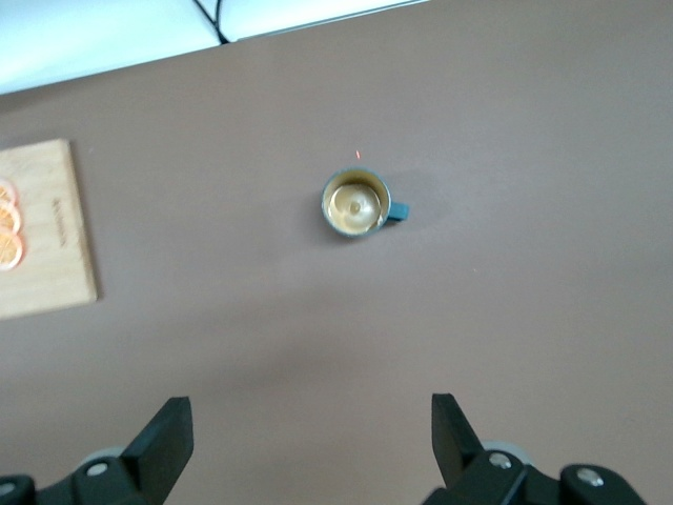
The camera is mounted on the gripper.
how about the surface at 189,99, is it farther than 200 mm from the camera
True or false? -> true
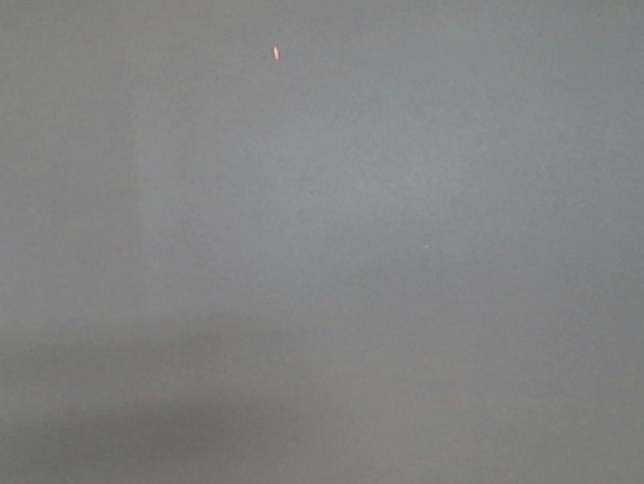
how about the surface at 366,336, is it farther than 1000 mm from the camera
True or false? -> false
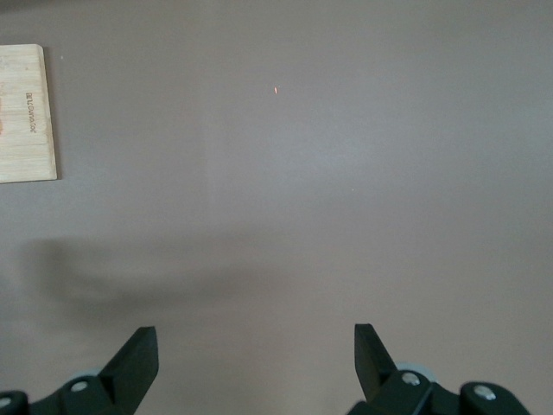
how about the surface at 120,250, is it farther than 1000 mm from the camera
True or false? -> false
